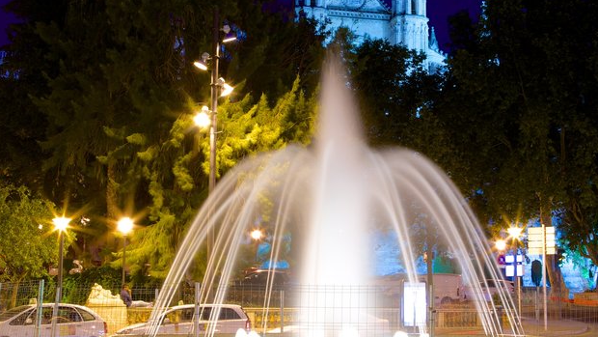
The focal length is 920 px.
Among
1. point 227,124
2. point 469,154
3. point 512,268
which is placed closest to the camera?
point 227,124

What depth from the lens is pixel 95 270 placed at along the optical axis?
4150 cm

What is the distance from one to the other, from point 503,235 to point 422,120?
42.6ft

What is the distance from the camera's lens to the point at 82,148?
39.1 meters

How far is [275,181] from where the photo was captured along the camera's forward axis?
112ft

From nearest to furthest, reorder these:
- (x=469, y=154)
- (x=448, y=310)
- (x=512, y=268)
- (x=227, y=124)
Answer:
(x=448, y=310) < (x=227, y=124) < (x=512, y=268) < (x=469, y=154)

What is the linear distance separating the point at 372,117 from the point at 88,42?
17.7 metres

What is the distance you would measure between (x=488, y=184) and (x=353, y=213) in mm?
31574

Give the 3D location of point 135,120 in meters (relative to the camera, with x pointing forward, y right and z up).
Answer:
(37.56, -6.65, 1.97)

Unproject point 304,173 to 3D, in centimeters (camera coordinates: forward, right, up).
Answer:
(3529, 21, -19)

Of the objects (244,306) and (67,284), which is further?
(67,284)

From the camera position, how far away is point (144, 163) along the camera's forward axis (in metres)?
36.0

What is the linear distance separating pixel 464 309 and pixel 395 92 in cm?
3131

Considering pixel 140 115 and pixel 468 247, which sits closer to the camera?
pixel 140 115

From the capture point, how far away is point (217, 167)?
33.6 metres

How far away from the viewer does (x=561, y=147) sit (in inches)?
1927

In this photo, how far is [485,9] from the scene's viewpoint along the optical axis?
49484 mm

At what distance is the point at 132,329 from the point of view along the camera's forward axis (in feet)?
77.8

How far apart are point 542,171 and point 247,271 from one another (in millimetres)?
16920

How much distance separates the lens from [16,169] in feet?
149

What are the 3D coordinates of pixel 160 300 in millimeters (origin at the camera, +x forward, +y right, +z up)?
(25745, -3863, -3693)

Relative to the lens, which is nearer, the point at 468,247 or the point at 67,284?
the point at 67,284

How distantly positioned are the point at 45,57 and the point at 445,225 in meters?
21.8
